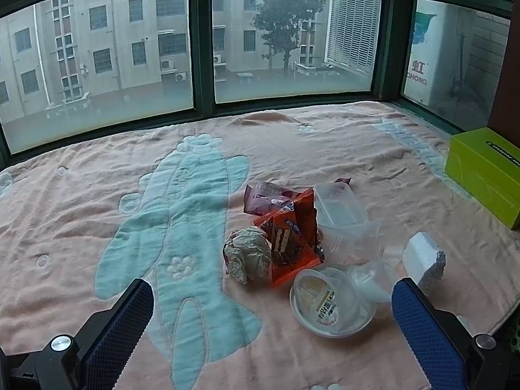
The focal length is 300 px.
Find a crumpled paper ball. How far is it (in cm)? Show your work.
Position in the image: (246, 260)
Edges: (244, 228), (250, 281)
Apparent size = √((250 − 244)² + (281 − 228)²) = 53 px
True size ≈ 6.1 cm
Depth = focal length × true size / apparent size = 300 × 6.1 / 53 = 34.5 cm
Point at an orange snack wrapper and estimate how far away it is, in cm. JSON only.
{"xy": [289, 239], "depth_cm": 32.0}
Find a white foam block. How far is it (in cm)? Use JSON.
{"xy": [423, 263], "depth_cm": 29.1}
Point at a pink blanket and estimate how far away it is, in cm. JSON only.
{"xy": [55, 218], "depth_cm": 41.1}
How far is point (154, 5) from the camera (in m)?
0.561
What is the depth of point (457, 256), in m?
0.362
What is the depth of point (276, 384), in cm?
23.7
